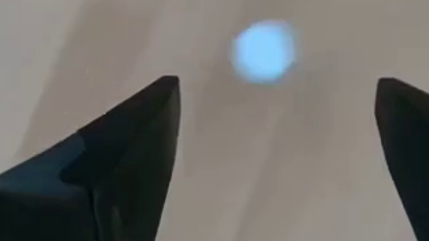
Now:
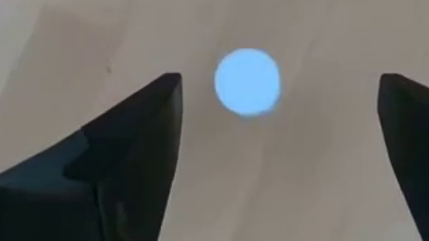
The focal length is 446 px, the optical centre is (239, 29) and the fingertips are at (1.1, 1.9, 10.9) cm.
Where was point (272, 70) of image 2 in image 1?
[286, 41]
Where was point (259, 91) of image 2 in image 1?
[274, 61]
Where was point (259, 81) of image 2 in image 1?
[274, 51]
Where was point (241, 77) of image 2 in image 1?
[259, 47]
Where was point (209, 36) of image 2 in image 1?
[229, 19]
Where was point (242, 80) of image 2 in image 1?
[260, 50]
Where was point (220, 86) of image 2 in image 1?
[240, 57]
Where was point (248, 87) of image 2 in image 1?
[265, 57]
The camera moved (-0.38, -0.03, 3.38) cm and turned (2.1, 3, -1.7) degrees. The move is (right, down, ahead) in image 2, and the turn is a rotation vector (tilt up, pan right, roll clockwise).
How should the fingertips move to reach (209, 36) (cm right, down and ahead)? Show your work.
Match in image 1: (229, 19)
Lens distortion: small
Corrected for the turn = (229, 19) rotated by (-2.1, -3, 1.7) degrees = (206, 35)
Shift in x = 206 - 209 = -3 px, too small to triangulate
Depth by eye ~ 24.2 cm
Right of the camera = (x - centre x) * depth / focal length = (209 - 239) * 24.2 / 446 = -1.6 cm
Down from the camera = (y - centre y) * depth / focal length = (36 - 29) * 24.2 / 446 = 0.4 cm
From the fingertips = (right, down, depth) - fingertips = (-1.6, 0.4, 24.2) - (1.1, 1.9, 10.9) = (-2.7, -1.5, 13.3) cm
Would the fingertips close on that exact spot? no
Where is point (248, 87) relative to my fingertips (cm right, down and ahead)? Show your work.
Match in image 1: (265, 57)
Lens distortion: small, but there's too little parallax to triangulate reliably
Depth by eye ~ 17.7 cm
Right of the camera = (x - centre x) * depth / focal length = (248 - 239) * 17.7 / 446 = 0.4 cm
Down from the camera = (y - centre y) * depth / focal length = (87 - 29) * 17.7 / 446 = 2.3 cm
From the fingertips = (right, down, depth) - fingertips = (0.4, 2.3, 17.7) - (1.1, 1.9, 10.9) = (-0.7, 0.4, 6.8) cm
Would the fingertips close on that exact spot? no
